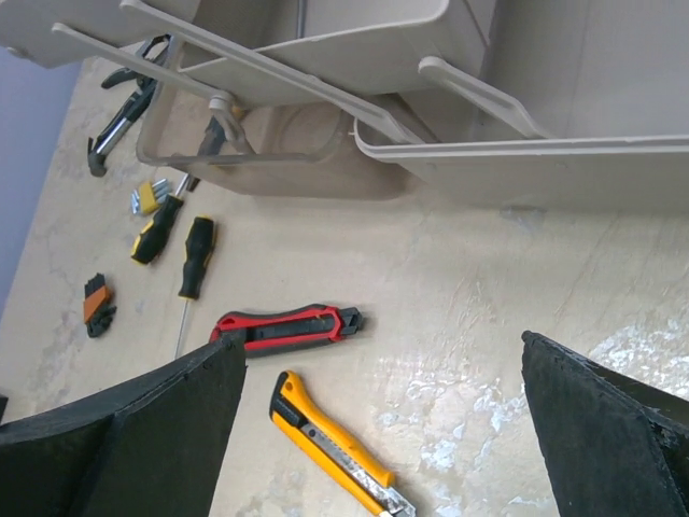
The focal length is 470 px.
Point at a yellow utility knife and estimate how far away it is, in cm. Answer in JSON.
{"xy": [336, 442], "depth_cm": 32.0}
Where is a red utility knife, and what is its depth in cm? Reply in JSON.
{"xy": [287, 326], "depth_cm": 37.2}
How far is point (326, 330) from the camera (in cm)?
35.2
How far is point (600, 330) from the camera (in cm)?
26.9
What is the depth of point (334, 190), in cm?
35.8
